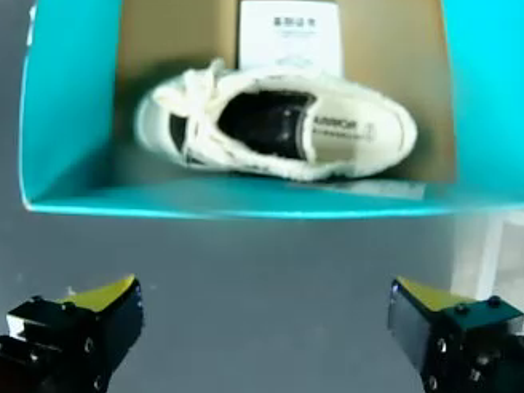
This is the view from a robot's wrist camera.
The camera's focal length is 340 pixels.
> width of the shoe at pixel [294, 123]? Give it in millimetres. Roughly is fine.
84 millimetres.
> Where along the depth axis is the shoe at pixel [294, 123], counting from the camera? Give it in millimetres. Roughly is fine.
261 millimetres.
